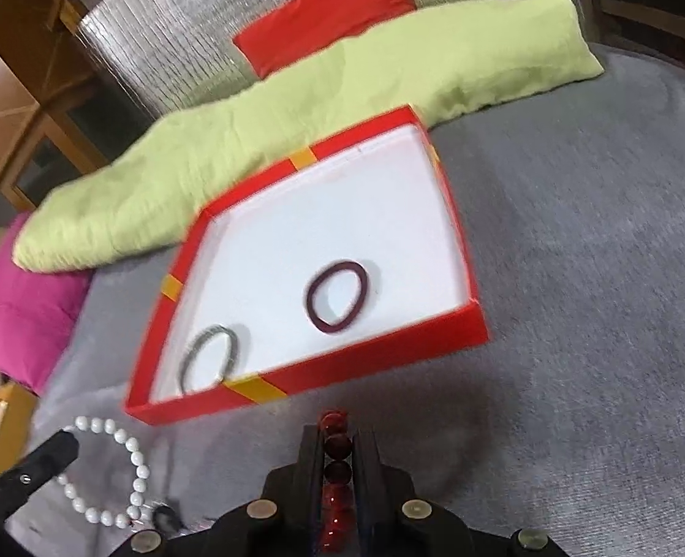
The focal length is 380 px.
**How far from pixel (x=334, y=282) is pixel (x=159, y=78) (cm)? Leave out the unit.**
99

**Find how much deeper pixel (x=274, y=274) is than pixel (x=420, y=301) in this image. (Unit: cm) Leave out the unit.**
9

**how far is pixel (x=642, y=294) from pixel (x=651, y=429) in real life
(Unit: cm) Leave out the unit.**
7

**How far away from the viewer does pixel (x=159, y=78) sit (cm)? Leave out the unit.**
87

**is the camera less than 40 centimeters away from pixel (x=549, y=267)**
yes

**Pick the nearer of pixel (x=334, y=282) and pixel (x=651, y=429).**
pixel (x=651, y=429)

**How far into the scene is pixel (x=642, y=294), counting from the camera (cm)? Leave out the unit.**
15

